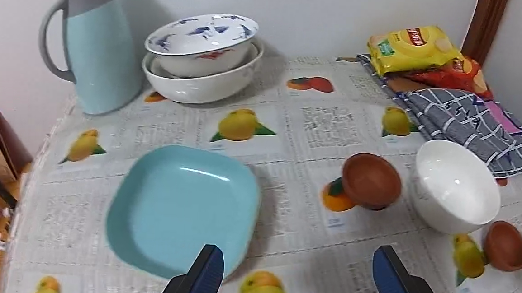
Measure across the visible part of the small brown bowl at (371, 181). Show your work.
Real span ≈ 7.1 cm
Edges: (347, 158), (391, 202)
Apparent span = √((391 - 347)² + (202 - 158)²) = 62 px
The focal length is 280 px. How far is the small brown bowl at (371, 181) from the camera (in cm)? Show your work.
Distance from the camera = focal length × real span / apparent span = 280 × 7.1 / 62 = 32.1 cm
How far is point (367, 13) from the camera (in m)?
0.51
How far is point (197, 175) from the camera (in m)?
0.29
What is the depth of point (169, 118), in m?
0.38
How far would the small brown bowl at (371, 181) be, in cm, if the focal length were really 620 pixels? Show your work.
Distance from the camera = focal length × real span / apparent span = 620 × 7.1 / 62 = 71.0 cm
